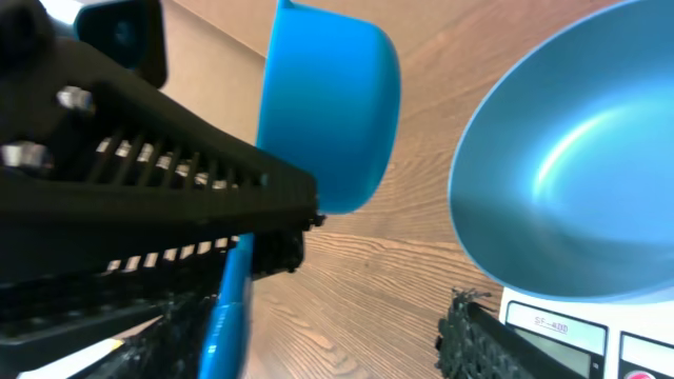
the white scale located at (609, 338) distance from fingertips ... 20.2 centimeters.
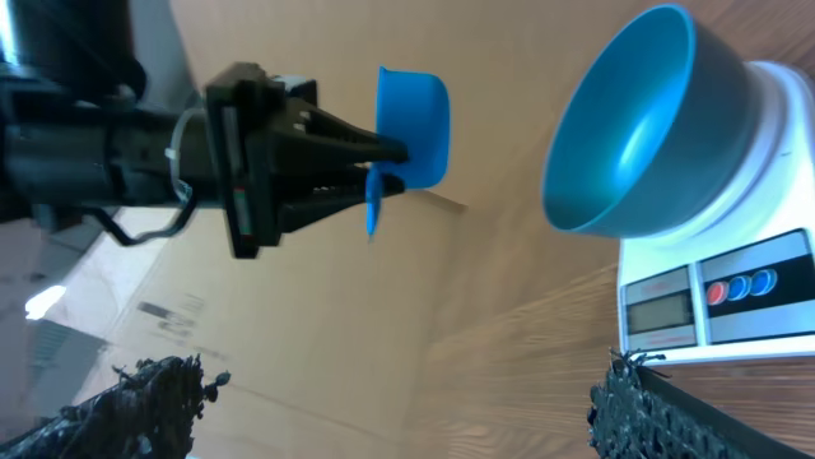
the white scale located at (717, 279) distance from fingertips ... 25.6 centimeters.
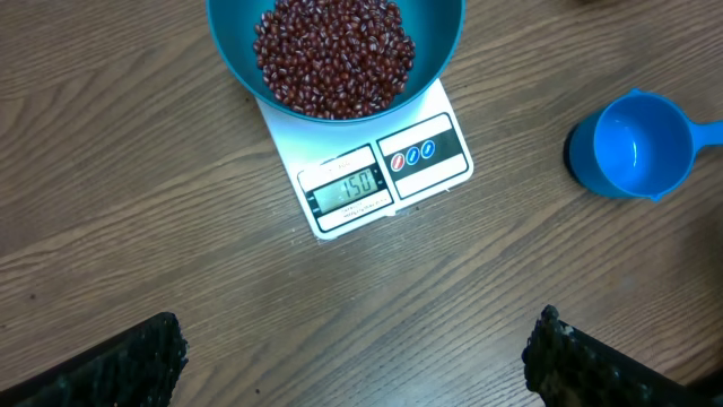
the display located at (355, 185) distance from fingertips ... 22.6 centimeters.
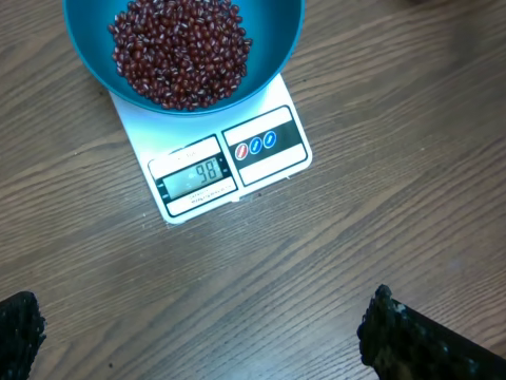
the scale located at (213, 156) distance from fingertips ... 22.9 centimeters.
